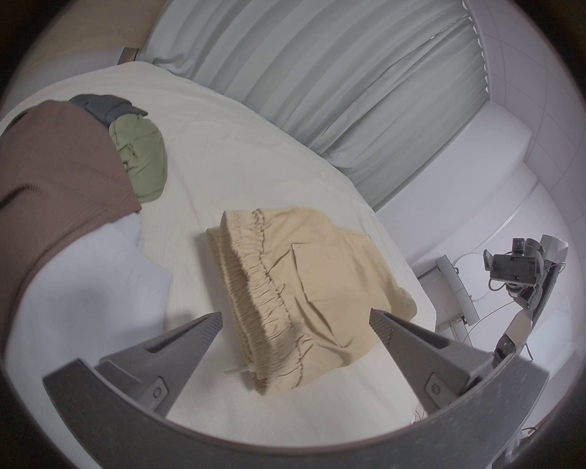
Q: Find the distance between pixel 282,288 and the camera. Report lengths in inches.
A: Seen from the camera, pixel 282,288 lies at a depth of 5.1 inches.
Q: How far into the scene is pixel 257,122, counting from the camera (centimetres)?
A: The distance from the camera to pixel 257,122 is 68.7 centimetres.
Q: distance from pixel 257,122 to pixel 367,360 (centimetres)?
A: The distance separating pixel 257,122 and pixel 367,360 is roughly 95.7 centimetres.
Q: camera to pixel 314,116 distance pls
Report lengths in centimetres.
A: From the lens, pixel 314,116 is about 101.8 centimetres away.
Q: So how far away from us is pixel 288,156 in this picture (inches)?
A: The distance from the camera to pixel 288,156 is 22.9 inches.
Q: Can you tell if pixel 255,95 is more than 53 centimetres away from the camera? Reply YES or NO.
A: YES
